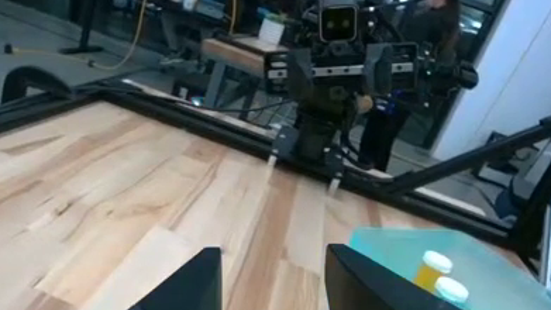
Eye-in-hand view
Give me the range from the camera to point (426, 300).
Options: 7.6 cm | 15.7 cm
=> 7.6 cm
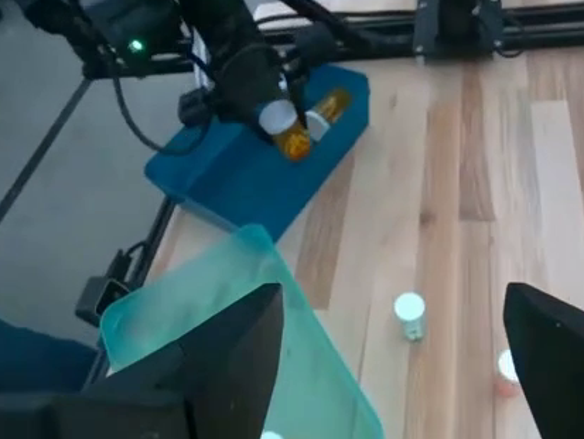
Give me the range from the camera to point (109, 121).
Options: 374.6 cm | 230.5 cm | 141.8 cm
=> 230.5 cm
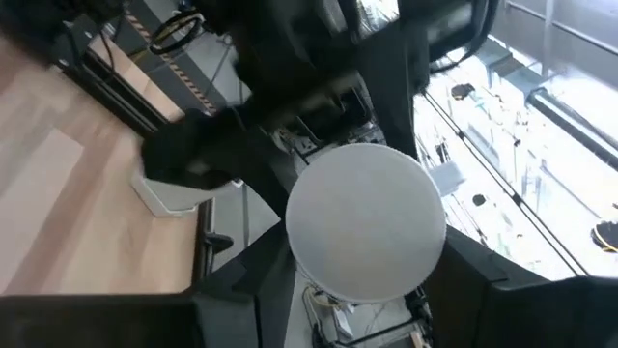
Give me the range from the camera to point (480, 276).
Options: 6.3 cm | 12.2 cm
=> 6.3 cm
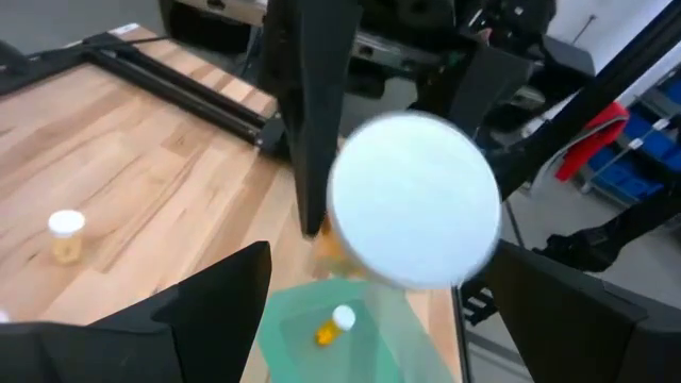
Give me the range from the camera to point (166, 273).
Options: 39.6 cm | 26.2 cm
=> 39.6 cm
